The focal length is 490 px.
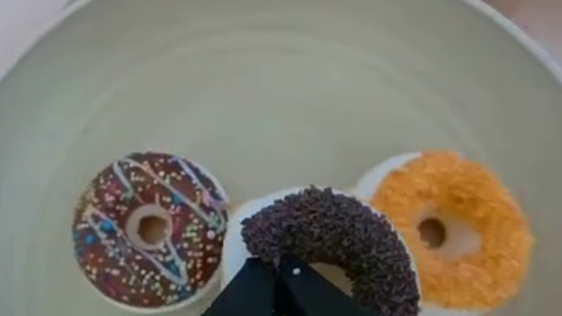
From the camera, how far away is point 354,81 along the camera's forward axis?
166 millimetres

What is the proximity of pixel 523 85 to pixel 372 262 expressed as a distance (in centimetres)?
7.8

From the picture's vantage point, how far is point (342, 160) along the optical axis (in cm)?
15.8

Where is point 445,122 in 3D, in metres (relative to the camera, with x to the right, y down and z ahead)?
(0.050, -0.011, 0.162)

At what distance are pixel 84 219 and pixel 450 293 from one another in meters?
0.100

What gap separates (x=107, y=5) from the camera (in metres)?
0.152

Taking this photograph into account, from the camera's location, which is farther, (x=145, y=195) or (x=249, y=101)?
(x=249, y=101)

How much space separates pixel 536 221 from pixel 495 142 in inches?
1.00

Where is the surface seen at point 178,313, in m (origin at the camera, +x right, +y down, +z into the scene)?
(-0.030, 0.046, 0.138)

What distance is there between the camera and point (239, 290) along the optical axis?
84 mm

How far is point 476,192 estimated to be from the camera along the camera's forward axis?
0.446ft

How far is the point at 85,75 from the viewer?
153mm

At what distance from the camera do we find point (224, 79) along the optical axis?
0.162m

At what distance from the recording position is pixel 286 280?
0.090 m

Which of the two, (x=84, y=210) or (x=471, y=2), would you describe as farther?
(x=471, y=2)

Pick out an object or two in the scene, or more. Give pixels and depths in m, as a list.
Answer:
- pale green plate (287,117): 0.161 m
- dark chocolate donut (333,239): 0.111 m
- brown sprinkled donut (152,228): 0.136 m
- orange donut (454,228): 0.135 m

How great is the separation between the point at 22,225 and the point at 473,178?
12.9 centimetres
